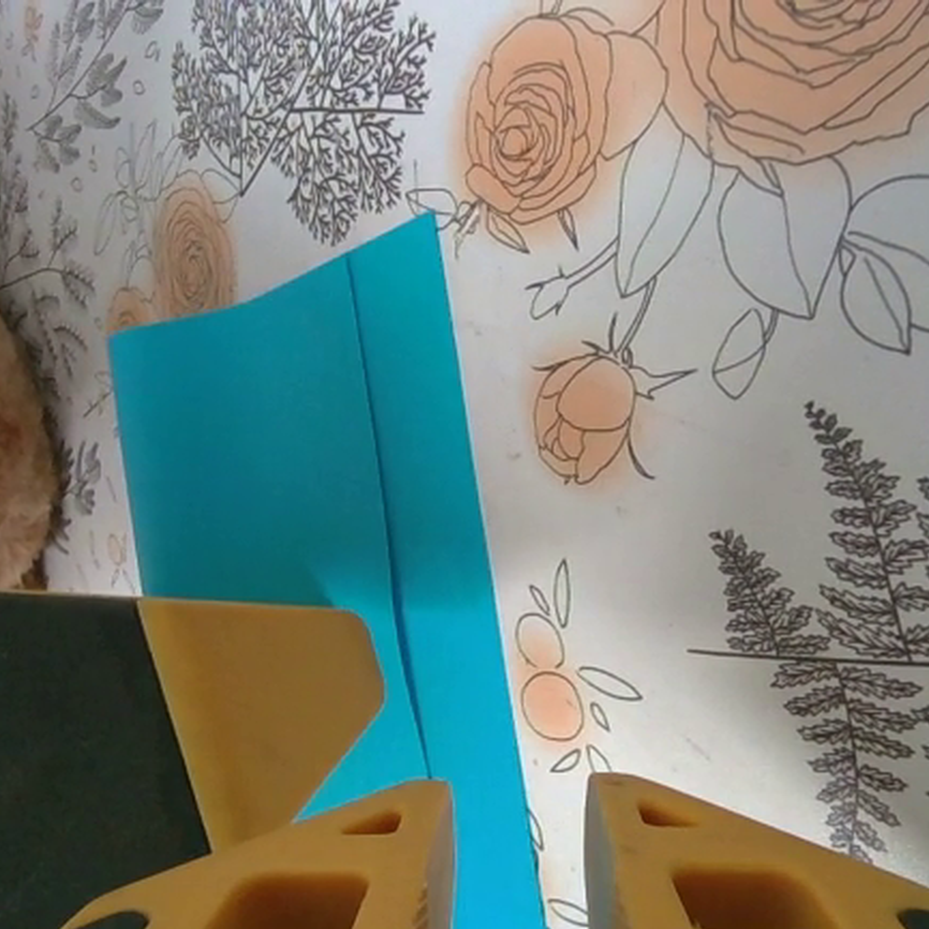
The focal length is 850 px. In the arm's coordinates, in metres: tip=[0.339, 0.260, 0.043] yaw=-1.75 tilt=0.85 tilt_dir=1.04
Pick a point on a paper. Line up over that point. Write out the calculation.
Paper: pixel (288, 430)
Going straight down, the gripper lands at: (673, 740)
Error right in the image ≈ -0.091 m
Error up in the image ≈ 0.035 m
Image right, in the arm's axes = (cos(yaw), sin(yaw)) = (cos(-1.75), sin(-1.75)) = (-0.178, -0.984)
Image up, in the arm's axes = (-sin(yaw), cos(yaw)) = (0.984, -0.178)
Move = error right × image right + error up × image up = -0.091 × (-0.178, -0.984) + 0.035 × (0.984, -0.178) = (0.051, 0.083) m
Target = tip + move = (0.339, 0.260) + (0.051, 0.083) = (0.390, 0.343) m
Distance to move = √(0.051² + 0.083²) = 0.097 m
Lined up already (within 0.02 m)? 0.097 ≥ 0.02, so no
